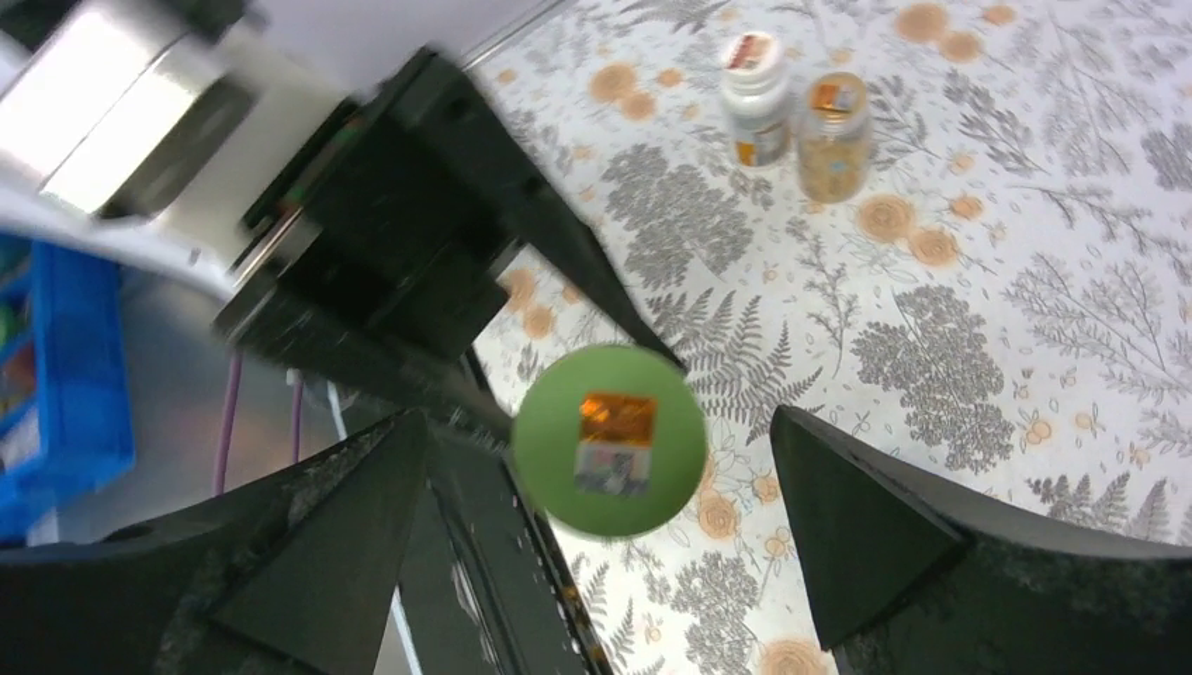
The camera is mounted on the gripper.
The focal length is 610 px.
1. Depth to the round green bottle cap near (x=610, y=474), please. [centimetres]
15.2
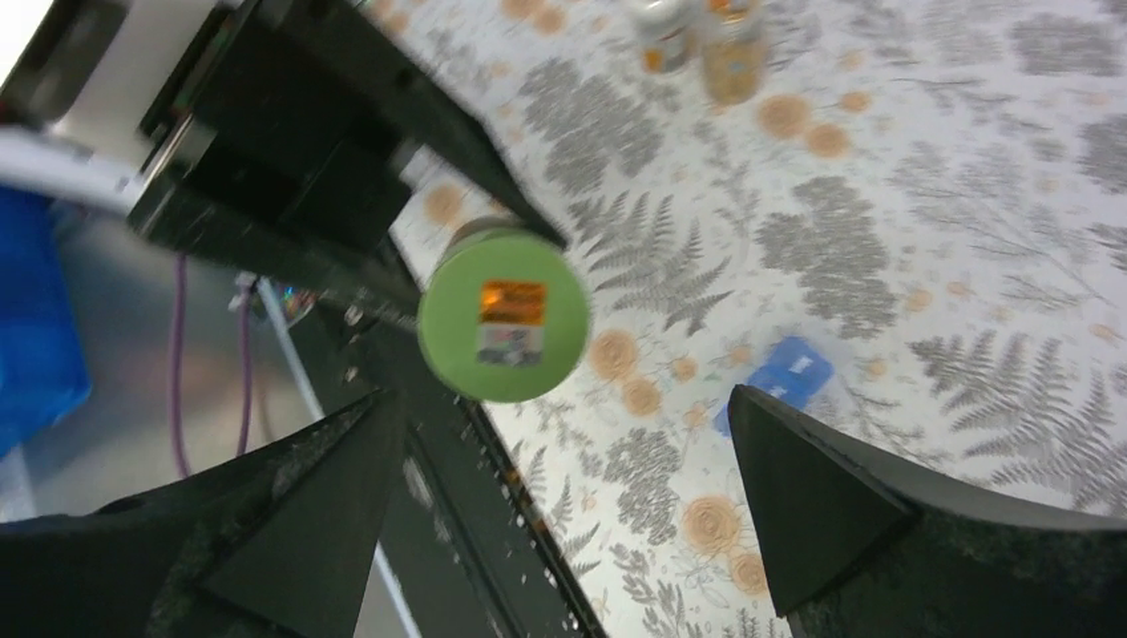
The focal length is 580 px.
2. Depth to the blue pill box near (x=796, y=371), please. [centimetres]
40.3
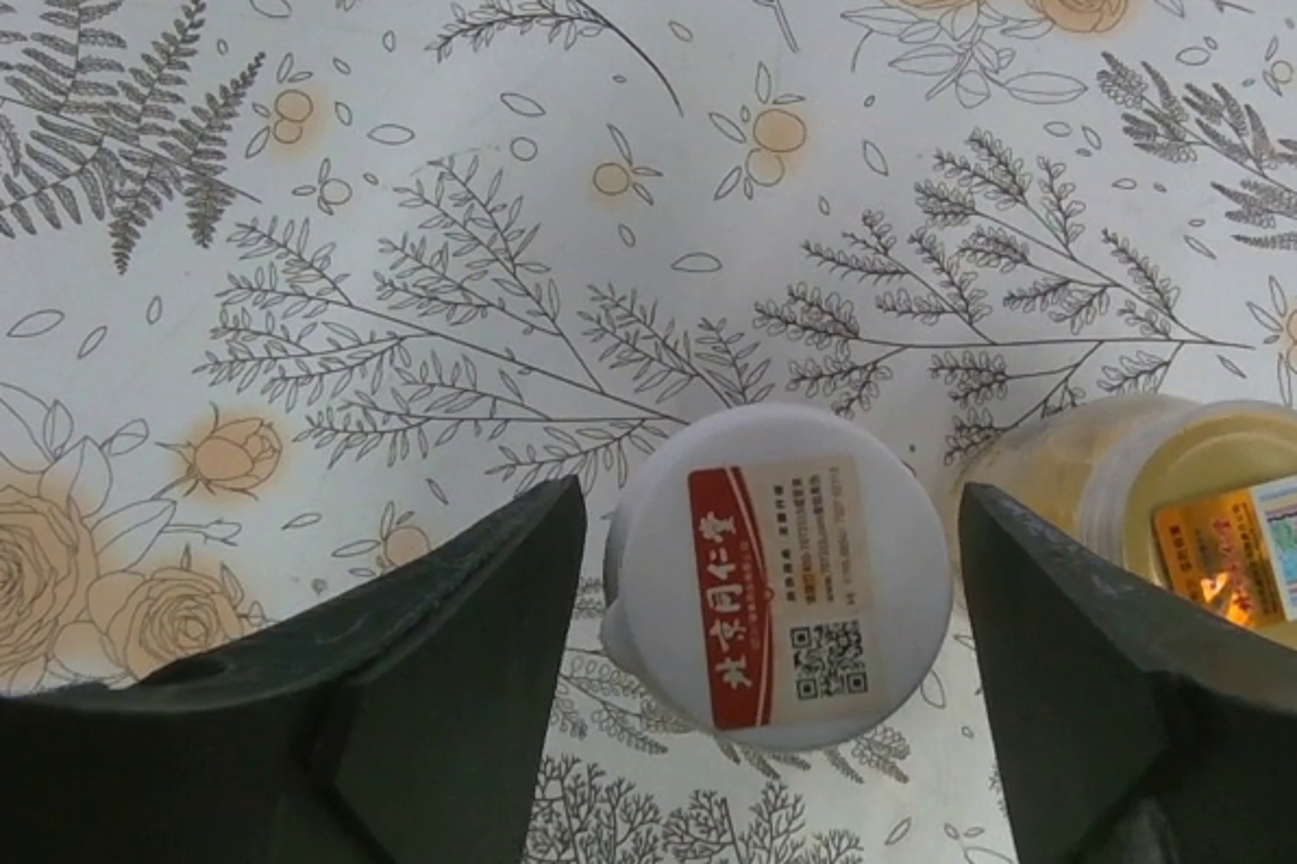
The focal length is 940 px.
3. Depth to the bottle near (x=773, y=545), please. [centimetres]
11.6
